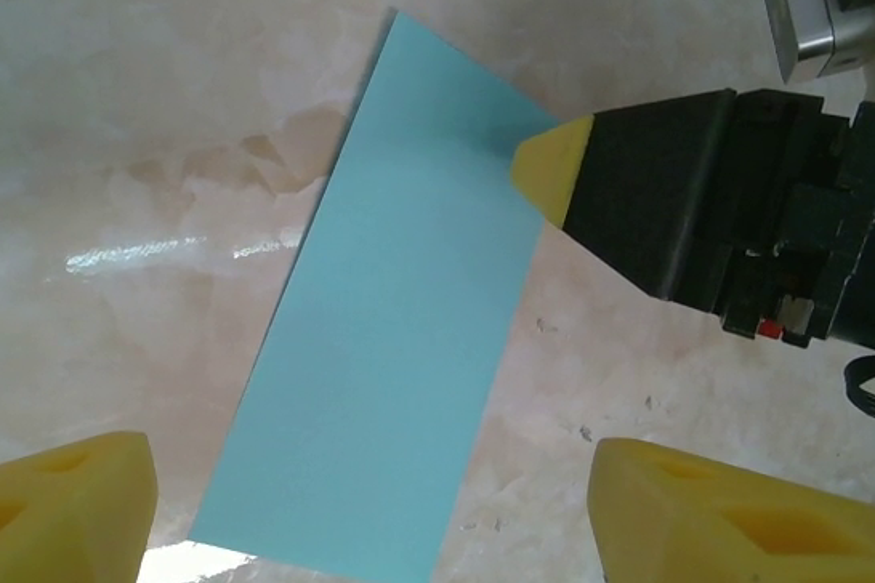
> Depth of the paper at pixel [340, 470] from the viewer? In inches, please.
8.6 inches
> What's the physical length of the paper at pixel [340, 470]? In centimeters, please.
19.3 centimeters
